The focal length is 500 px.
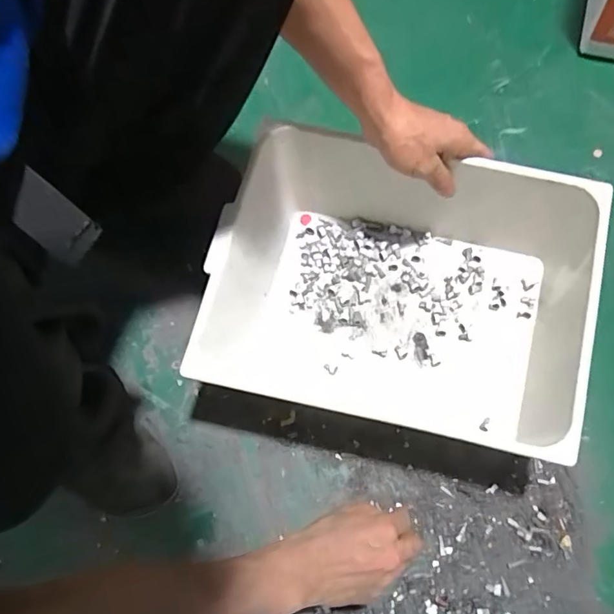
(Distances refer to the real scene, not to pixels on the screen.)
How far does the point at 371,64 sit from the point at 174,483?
43.9 centimetres

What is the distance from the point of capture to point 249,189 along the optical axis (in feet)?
1.748

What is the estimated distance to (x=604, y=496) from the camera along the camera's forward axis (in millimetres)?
468

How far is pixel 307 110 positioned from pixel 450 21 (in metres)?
0.237

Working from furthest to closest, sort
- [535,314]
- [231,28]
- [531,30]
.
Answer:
[531,30]
[535,314]
[231,28]

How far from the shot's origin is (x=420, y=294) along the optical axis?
1.905ft

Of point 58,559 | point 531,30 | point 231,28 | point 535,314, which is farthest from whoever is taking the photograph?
point 531,30

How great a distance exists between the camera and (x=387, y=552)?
38.0 centimetres

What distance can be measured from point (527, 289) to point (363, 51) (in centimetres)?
29.9

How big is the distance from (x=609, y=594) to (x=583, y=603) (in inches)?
1.12

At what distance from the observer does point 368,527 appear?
39.0 centimetres

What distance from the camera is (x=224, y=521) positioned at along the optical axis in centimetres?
51.2

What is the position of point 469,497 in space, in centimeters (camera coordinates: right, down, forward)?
(17.4, 20.3, 48.3)

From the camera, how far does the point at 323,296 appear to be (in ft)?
1.945

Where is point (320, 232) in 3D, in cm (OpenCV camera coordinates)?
(2.1, -8.1, 62.7)

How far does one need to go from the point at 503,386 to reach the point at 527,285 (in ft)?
0.412

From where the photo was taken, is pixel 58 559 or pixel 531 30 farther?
pixel 531 30

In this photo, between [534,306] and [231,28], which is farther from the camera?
[534,306]

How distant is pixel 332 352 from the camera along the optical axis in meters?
0.565

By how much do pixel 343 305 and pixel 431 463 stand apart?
0.207m

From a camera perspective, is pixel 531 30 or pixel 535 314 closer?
pixel 535 314

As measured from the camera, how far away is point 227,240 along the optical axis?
51.1cm

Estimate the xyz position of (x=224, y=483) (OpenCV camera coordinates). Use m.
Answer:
(-0.088, 0.196, 0.528)
